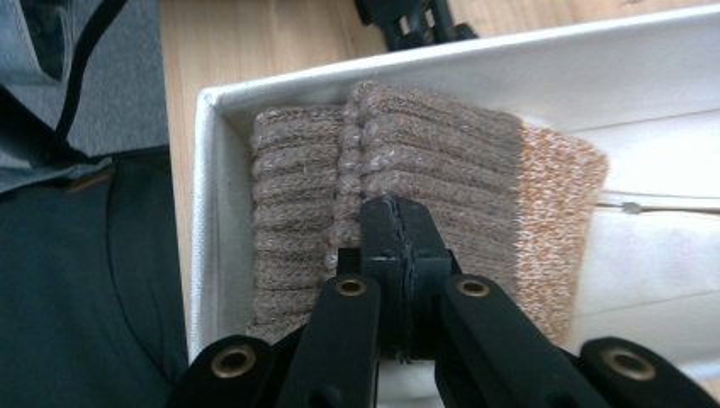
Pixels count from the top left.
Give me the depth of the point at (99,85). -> 0.901 meters
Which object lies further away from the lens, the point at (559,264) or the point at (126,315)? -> the point at (126,315)
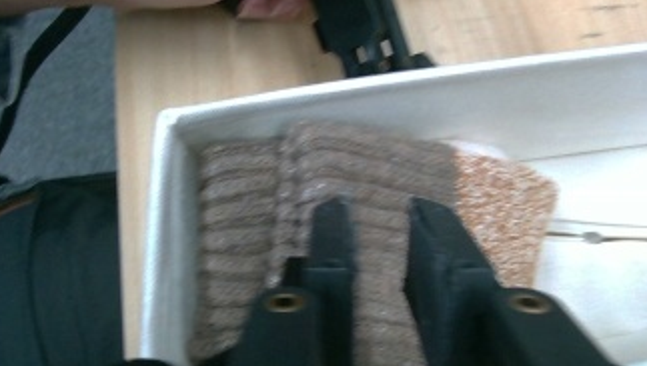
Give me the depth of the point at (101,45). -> 1.034 meters
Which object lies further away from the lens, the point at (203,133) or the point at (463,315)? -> the point at (203,133)
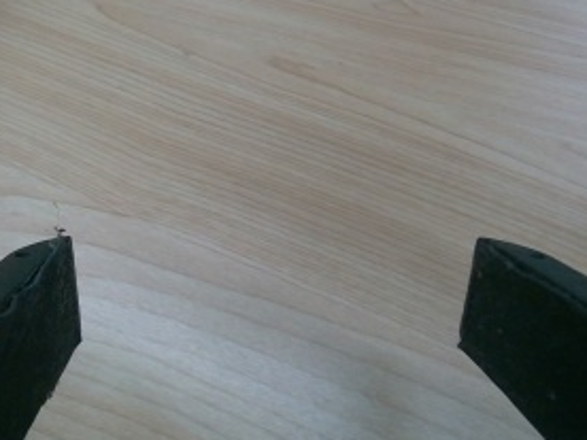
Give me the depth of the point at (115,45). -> 0.198 meters
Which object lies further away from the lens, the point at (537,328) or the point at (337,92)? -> the point at (337,92)
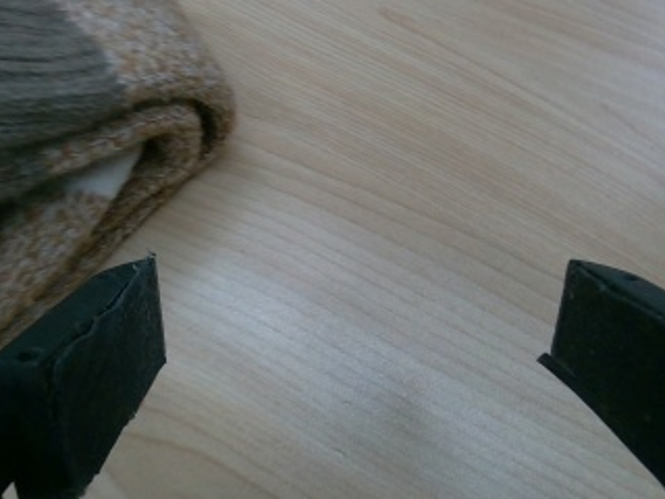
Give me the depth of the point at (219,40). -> 0.210 meters
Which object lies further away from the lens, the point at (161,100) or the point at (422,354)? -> the point at (422,354)
